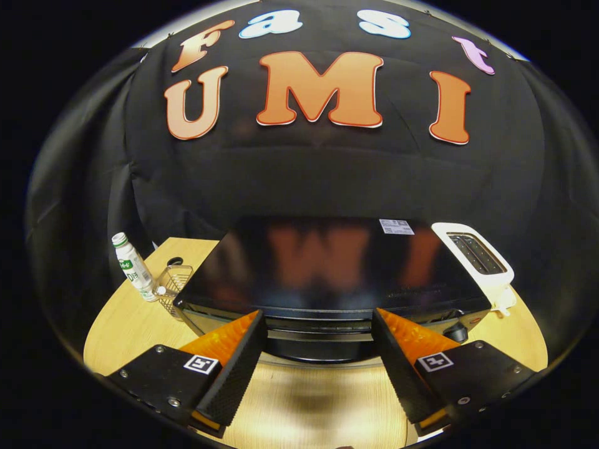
The distance between the lens and the spot at column 223, row 235 is 75 centimetres.
The white pop-up toaster at column 477, row 259 appears at a camera distance of 24 centimetres.
The range offset of the spot at column 385, row 185 beyond the spot at column 415, row 347 is 46 centimetres.
Given the handle bar at column 319, row 335 and the black toaster oven at column 327, row 268, the farther one from the lens is the black toaster oven.
The distance between the lens and the spot at column 424, row 351 is 7 centimetres.
The white pop-up toaster at column 477, row 259 and the handle bar at column 319, row 335 sit about 30 centimetres from each other.
The 3D distance between the black toaster oven at column 327, row 268 and the spot at column 333, row 289 comes to 3 centimetres.
